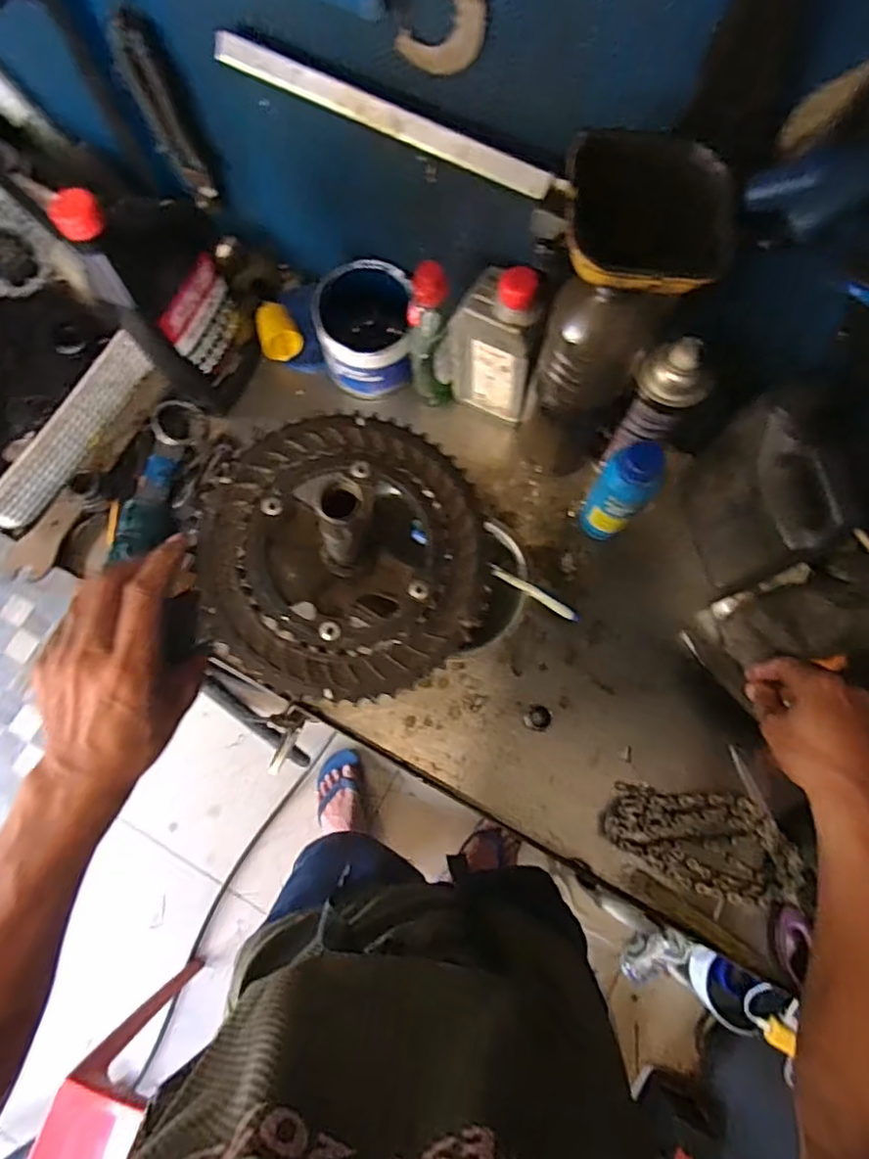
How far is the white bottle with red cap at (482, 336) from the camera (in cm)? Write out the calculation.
Opposite edges: (512, 266), (485, 414)
Real size ≈ 14.2 cm
Size in pixels = √((512 - 485)² + (414 - 266)²) = 150 px
Focal length ≈ 600 px
Distance = focal length × real size / size in pixels = 600 × 14.2 / 150 = 56.8 cm
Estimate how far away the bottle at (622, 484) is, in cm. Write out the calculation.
Opposite edges: (580, 528), (663, 445)
Real size ≈ 10.7 cm
Size in pixels = √((663 - 580)² + (528 - 445)²) = 117 px
Distance = focal length × real size / size in pixels = 600 × 10.7 / 117 = 54.9 cm
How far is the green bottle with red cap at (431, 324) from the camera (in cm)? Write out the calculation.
Opposite edges: (427, 260), (429, 404)
Real size ≈ 14.4 cm
Size in pixels = √((429 - 427)² + (404 - 260)²) = 144 px
Distance = focal length × real size / size in pixels = 600 × 14.4 / 144 = 60.0 cm
